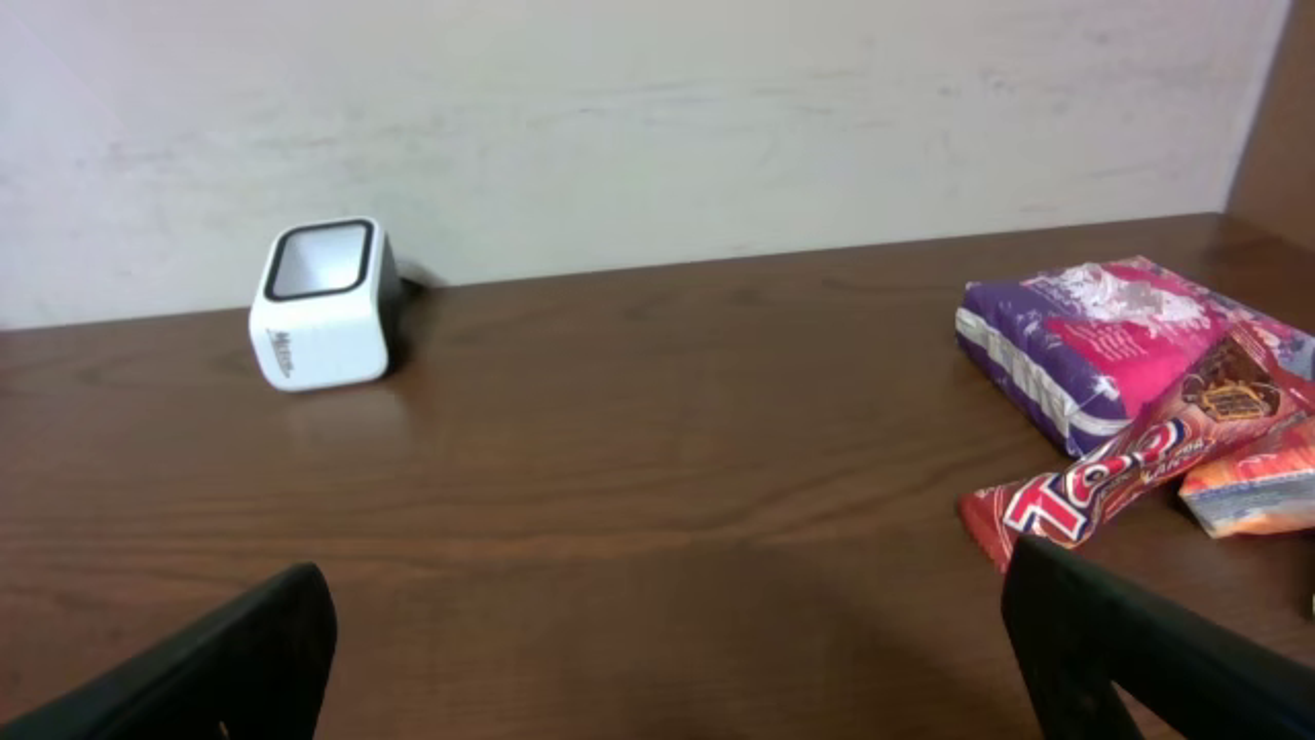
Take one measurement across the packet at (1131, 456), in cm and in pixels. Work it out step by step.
Actual span ~ 16.9 cm
Edge pixels: (985, 549), (1279, 363)
Apparent span = sqrt((1279 - 985)**2 + (549 - 363)**2) = 348 px
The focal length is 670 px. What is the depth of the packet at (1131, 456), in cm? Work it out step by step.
Distance = focal length * actual span / apparent span = 670 * 16.9 / 348 = 32.5 cm
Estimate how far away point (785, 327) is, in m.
0.503
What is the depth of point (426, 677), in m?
0.277
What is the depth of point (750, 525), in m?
0.334
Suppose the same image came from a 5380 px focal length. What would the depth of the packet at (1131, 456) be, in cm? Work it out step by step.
Distance = focal length * actual span / apparent span = 5380 * 16.9 / 348 = 261.3 cm
